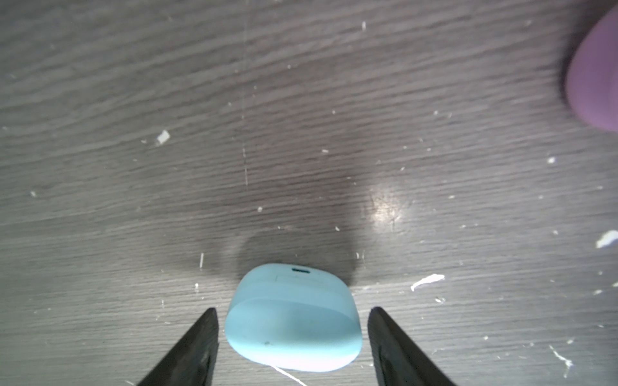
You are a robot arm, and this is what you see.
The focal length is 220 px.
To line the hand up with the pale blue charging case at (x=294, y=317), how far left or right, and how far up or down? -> left 0.2 cm, up 0.8 cm
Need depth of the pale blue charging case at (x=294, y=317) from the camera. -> 8.6 cm
